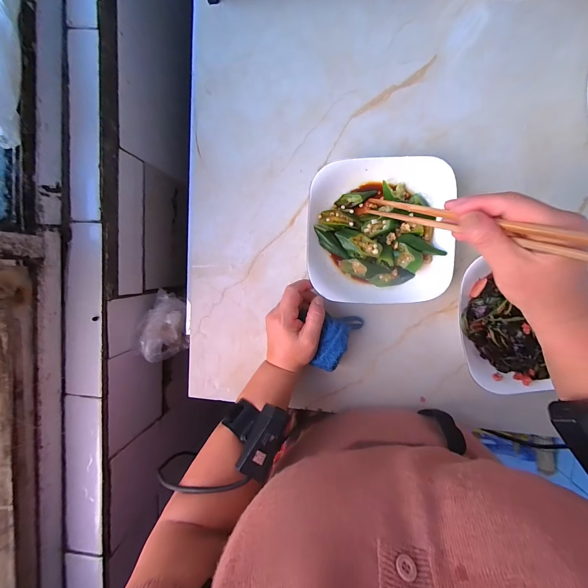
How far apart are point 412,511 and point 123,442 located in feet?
1.40

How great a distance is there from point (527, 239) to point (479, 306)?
6.41 inches

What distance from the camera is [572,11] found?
320 mm

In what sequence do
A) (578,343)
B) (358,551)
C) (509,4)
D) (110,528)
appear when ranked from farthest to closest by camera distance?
(110,528), (509,4), (578,343), (358,551)

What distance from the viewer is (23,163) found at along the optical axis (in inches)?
12.64

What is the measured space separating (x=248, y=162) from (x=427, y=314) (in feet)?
1.06

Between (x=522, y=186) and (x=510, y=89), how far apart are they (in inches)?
4.67

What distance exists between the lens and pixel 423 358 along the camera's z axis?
38.9cm

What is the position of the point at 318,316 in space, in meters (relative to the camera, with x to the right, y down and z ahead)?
(0.029, 0.027, 0.338)

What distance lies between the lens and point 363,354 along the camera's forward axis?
1.306ft

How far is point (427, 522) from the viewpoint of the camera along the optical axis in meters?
0.18

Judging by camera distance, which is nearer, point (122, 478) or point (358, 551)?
point (358, 551)

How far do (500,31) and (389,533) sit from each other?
0.53 m

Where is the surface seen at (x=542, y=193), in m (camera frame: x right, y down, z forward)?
(0.313, -0.127, 0.348)

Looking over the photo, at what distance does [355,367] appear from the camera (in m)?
0.40

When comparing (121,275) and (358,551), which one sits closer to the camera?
(358,551)

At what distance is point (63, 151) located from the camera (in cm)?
35.1

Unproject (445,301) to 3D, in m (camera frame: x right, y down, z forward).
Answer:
(0.205, 0.010, 0.374)

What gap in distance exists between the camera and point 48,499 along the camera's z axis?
35.9cm

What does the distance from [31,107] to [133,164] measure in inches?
4.41

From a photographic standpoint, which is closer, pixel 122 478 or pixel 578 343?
pixel 578 343

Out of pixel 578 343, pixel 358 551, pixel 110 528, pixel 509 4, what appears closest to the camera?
pixel 358 551

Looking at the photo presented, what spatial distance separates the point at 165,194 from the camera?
0.48m
